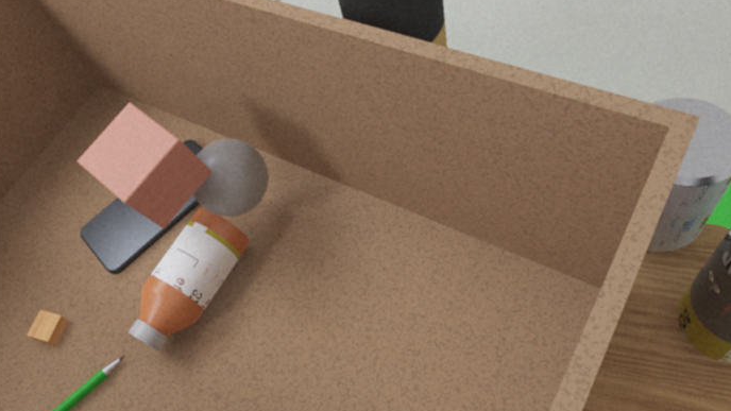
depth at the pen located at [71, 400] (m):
0.524
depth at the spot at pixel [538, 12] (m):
1.573
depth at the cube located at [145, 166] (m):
0.443
